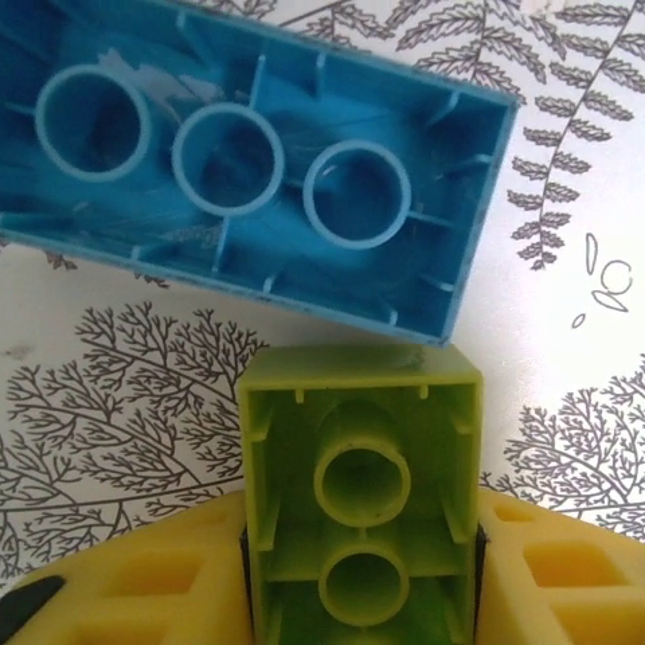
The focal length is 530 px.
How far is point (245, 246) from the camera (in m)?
0.079
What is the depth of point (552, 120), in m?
0.085
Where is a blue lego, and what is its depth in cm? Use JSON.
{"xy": [156, 137], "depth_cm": 6.3}
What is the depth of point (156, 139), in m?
0.063
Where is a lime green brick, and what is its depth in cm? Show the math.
Pixel: (363, 436)
Edge pixels: (247, 495), (476, 495)
Size in pixels = 476 − 247 = 229 px
True size ≈ 3.2 cm
Depth = focal length × true size ÷ size in pixels = 530 × 3.2 ÷ 229 = 7.4 cm
